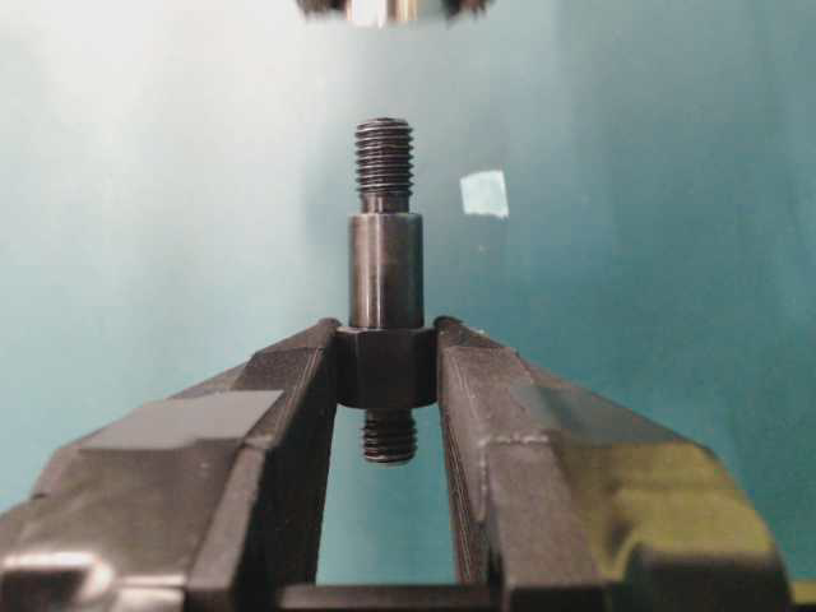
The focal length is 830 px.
Measured across, the pale scrap at (485, 193) comes to 0.4 inches.
When the pale scrap at (485, 193) and the shaft at (384, 273) are compared by distance to the camera, the closer is the shaft.
